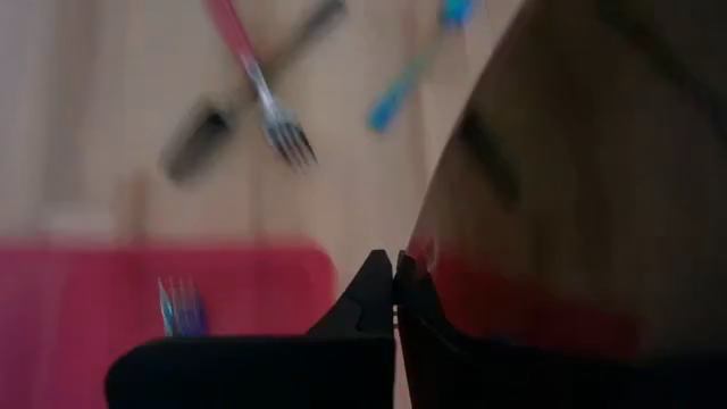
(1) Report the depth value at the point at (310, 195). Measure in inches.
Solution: Estimated at 11.2 in.
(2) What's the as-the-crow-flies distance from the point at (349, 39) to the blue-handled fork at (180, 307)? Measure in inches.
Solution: Straight line: 9.8 in.
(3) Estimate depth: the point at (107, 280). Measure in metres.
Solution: Estimated at 0.246 m.
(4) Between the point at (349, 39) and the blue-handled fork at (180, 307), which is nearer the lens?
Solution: The blue-handled fork at (180, 307) is closest.
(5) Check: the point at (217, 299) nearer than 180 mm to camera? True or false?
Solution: False.
